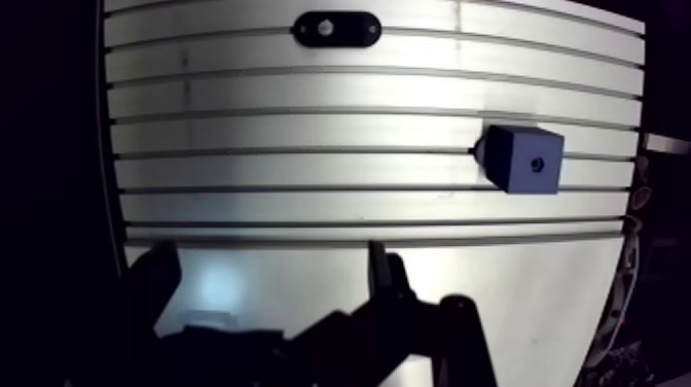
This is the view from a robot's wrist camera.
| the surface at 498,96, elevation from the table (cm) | 0.0 |
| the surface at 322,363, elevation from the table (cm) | 41.5 |
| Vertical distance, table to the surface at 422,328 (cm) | 38.7 |
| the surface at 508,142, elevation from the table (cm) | 6.0 |
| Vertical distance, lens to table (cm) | 48.8 |
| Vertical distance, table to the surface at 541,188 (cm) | 6.9 |
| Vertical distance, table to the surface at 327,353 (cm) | 41.1 |
